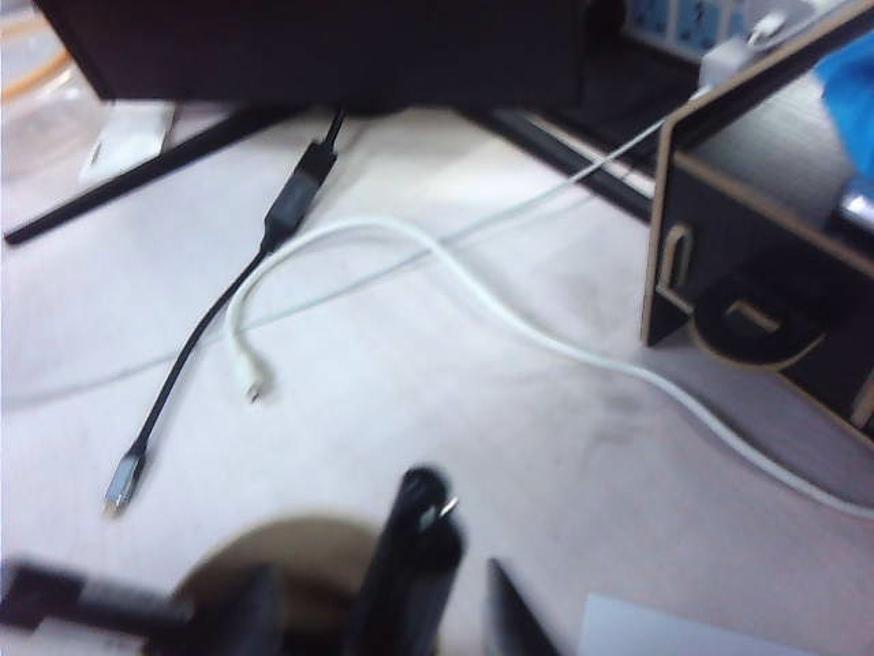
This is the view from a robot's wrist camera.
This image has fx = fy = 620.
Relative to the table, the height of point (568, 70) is 0.074 m.
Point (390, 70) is 0.071 m above the table.
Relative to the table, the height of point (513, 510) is 0.000 m.
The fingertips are 0.150 m off the table.
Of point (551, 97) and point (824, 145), point (551, 97) is lower.
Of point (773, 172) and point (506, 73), point (773, 172) is higher.
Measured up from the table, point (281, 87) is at 0.057 m.
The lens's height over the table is 0.244 m.
